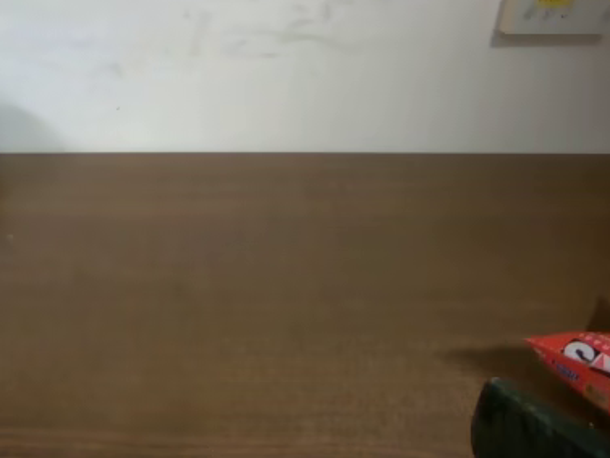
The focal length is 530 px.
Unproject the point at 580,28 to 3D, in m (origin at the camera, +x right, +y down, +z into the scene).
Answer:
(0.301, -0.224, 0.632)

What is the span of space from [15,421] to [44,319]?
3.44 inches

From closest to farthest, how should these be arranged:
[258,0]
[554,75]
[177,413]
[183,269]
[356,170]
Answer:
1. [177,413]
2. [183,269]
3. [258,0]
4. [356,170]
5. [554,75]

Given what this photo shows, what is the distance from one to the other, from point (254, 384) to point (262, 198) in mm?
246

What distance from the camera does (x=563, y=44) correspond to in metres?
0.645

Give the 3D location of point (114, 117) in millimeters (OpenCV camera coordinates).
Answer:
(-222, -131, 583)

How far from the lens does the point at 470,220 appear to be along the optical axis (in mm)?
532

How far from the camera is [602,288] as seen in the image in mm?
456

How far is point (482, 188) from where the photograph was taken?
1.973ft

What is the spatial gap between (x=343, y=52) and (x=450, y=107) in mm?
150

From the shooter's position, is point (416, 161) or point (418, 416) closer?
point (418, 416)

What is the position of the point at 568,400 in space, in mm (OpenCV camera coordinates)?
(156, 103, 348)

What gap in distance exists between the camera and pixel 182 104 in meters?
0.592

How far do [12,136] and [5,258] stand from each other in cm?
23.6

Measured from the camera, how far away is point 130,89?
0.572 metres

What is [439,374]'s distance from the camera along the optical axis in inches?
13.82

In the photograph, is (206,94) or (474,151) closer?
(206,94)

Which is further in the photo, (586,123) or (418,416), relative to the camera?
(586,123)

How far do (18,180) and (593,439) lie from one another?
565mm

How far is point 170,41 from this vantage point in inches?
21.82

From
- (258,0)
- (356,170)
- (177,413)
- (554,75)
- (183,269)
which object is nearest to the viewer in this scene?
(177,413)

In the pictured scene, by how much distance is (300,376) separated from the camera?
33.5 cm

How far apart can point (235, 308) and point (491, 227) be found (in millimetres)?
271
